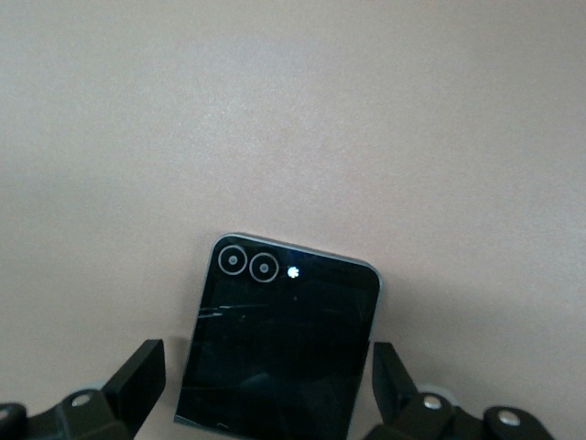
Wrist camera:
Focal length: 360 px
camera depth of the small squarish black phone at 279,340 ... 153 millimeters.
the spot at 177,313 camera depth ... 164 millimeters.
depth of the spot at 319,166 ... 162 millimeters.
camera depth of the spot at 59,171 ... 168 millimeters.
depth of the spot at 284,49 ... 163 millimeters.
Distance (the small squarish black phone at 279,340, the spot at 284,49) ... 132 millimeters.
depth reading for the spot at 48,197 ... 168 millimeters.
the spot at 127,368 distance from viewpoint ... 124 millimeters.
